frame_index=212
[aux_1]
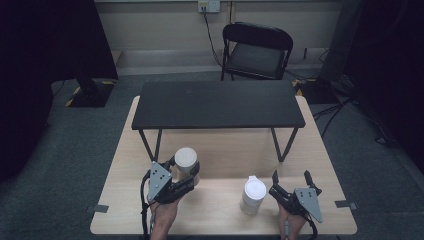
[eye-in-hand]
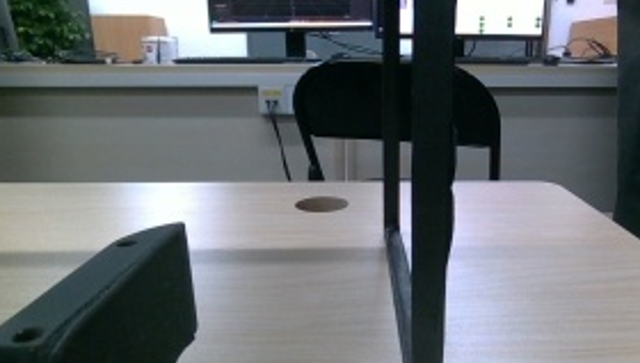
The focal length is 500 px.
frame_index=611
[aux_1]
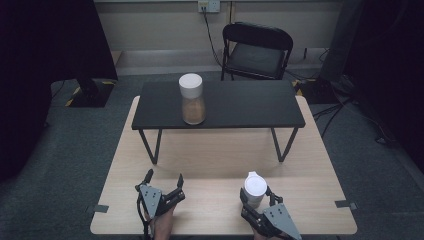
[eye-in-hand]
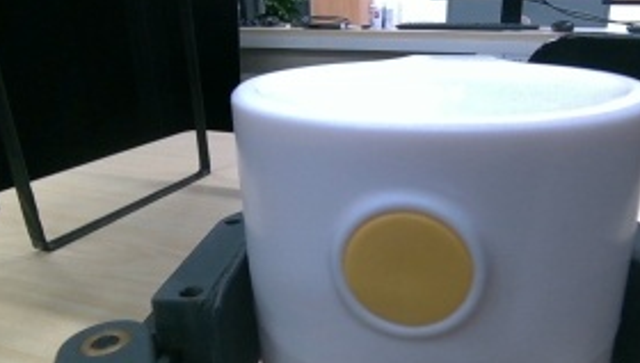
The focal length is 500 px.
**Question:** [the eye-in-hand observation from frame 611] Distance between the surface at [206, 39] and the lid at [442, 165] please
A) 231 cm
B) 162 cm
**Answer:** B)

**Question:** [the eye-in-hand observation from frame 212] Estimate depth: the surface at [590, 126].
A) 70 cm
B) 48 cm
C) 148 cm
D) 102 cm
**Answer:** C)

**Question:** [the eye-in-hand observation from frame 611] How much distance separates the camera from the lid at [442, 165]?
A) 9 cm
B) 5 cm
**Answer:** B)

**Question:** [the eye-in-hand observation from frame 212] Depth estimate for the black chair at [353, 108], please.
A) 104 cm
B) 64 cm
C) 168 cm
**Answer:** A)

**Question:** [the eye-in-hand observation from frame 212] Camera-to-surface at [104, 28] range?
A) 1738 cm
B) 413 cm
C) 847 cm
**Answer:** B)

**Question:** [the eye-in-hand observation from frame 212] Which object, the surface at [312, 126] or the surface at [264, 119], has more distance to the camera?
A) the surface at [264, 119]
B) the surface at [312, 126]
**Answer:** A)

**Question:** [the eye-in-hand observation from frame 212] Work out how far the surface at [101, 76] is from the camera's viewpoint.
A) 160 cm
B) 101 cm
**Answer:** A)

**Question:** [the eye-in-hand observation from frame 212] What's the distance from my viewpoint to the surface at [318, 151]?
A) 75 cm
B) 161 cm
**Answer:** B)

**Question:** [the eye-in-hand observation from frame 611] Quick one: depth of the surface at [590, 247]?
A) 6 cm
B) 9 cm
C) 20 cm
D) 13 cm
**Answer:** A)

